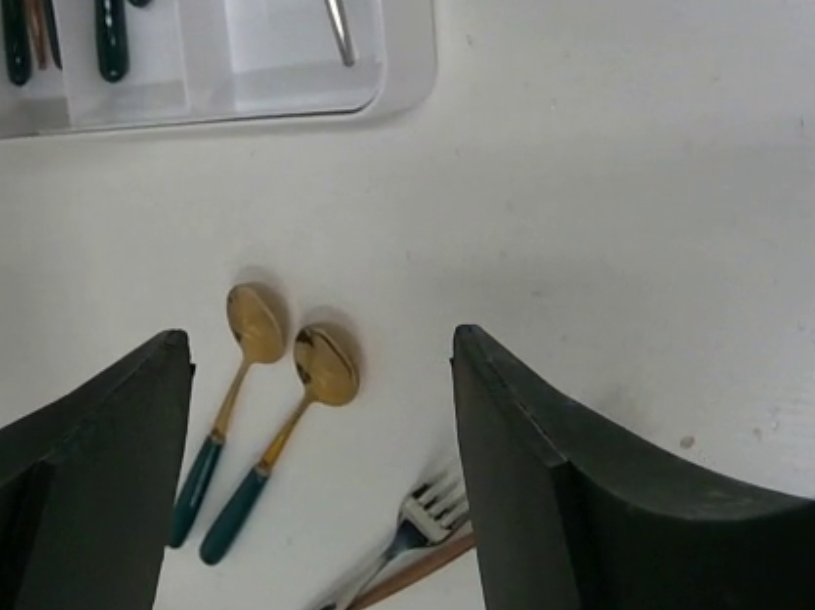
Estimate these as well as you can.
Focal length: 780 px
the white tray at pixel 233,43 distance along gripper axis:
22 cm
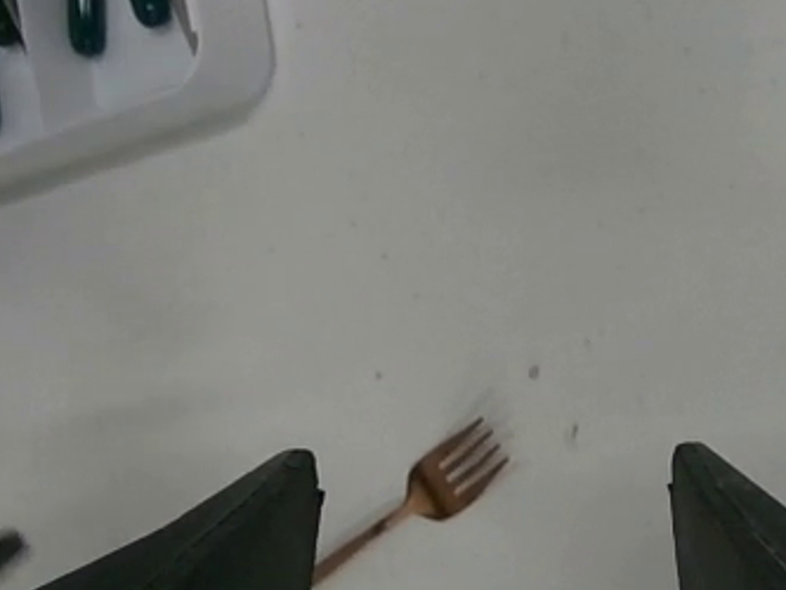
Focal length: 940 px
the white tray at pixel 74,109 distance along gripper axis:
27 cm
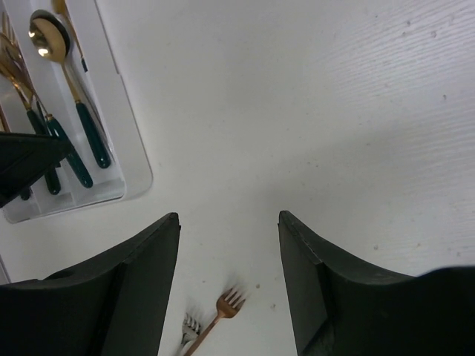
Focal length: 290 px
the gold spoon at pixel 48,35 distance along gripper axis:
25 cm
